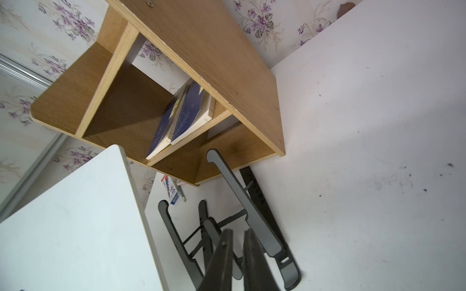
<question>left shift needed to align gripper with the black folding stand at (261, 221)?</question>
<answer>No</answer>
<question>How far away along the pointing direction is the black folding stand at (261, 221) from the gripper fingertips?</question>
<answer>Roughly 128 mm</answer>
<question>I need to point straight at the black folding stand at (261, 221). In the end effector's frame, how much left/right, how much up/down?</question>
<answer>Right by 44 mm / down by 141 mm</answer>
